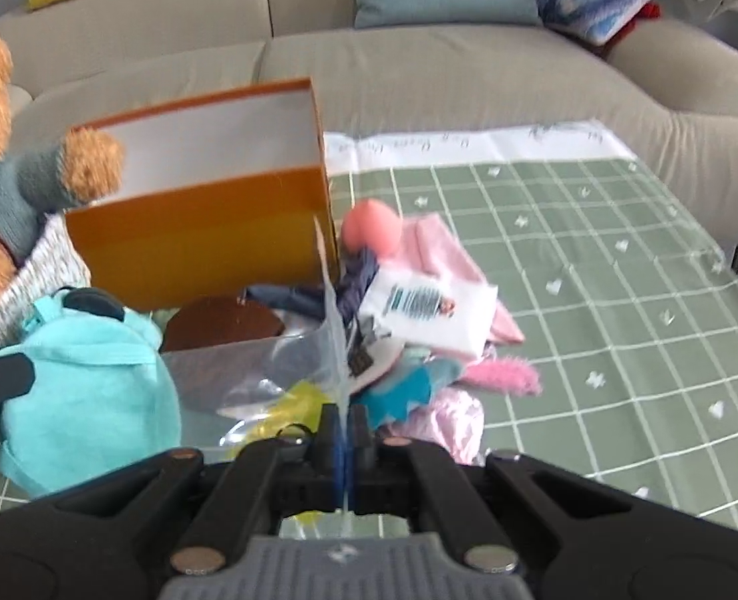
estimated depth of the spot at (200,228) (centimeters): 35.8
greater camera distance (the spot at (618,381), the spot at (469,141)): spot at (469,141)
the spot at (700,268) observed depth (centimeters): 40.3
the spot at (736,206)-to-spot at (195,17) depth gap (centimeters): 33.6
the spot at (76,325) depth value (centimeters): 19.2
